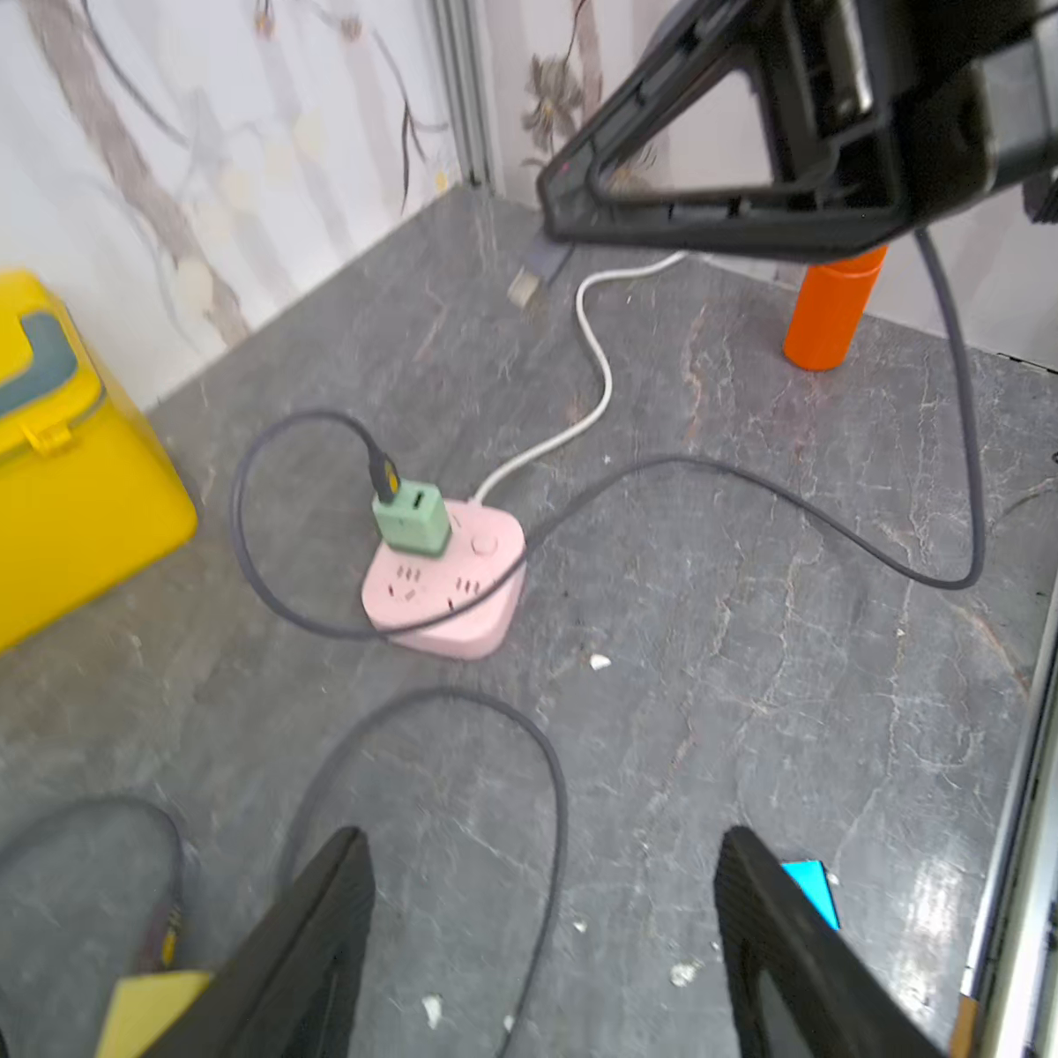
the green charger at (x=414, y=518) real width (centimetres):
5
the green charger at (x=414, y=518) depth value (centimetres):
37
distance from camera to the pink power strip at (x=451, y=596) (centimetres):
38
